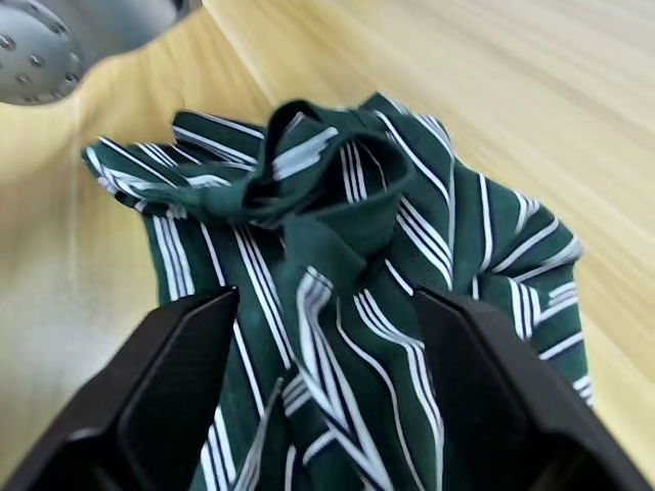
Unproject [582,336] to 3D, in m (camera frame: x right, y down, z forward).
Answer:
(0.116, 0.032, 0.141)

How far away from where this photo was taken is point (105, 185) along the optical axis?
0.636 ft

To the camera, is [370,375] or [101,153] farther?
[101,153]

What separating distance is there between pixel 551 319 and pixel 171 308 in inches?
6.14

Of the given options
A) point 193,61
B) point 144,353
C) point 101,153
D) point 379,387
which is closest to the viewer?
point 144,353

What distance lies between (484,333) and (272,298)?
101mm

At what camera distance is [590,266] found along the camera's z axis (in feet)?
0.558

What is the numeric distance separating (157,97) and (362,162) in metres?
0.202

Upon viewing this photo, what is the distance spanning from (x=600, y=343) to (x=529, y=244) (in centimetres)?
5.5

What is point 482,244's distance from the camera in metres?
0.159

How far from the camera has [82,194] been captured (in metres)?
0.192

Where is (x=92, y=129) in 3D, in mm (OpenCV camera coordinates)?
(-174, -101, 230)

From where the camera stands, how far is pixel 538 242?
0.161 m

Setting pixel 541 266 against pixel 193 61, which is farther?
pixel 193 61

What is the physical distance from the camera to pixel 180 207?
174 millimetres

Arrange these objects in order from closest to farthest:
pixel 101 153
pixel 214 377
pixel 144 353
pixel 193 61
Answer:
pixel 144 353 → pixel 214 377 → pixel 101 153 → pixel 193 61

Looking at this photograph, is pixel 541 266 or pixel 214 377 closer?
pixel 214 377

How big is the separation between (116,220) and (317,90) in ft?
0.662

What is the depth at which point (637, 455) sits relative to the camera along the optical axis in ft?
0.386

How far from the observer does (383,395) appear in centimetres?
12.4

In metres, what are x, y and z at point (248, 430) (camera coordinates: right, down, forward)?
(-0.031, 0.063, 0.120)

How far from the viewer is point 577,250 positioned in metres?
0.162

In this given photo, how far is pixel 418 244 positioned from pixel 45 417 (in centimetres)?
17.7
